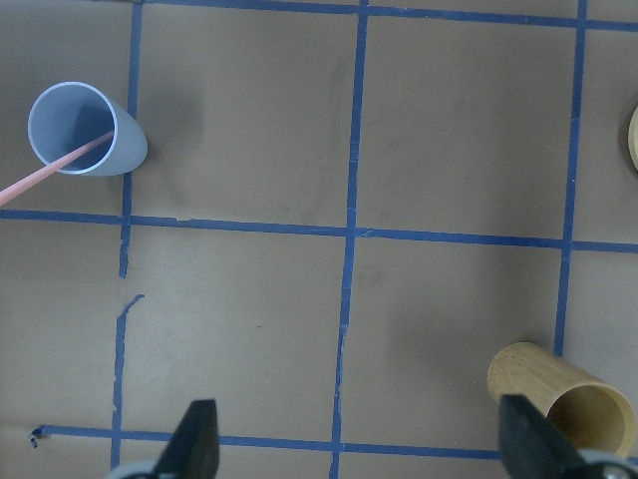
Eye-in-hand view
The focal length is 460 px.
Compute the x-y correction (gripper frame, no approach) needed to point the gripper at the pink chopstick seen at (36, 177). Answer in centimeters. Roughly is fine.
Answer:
left 24 centimeters / up 8 centimeters
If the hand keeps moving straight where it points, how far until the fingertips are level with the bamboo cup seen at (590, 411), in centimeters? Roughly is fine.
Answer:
26 centimeters
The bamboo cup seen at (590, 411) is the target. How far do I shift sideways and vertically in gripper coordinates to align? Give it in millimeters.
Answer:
right 242 millimeters / down 135 millimeters
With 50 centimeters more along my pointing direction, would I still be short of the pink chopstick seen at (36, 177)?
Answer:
no
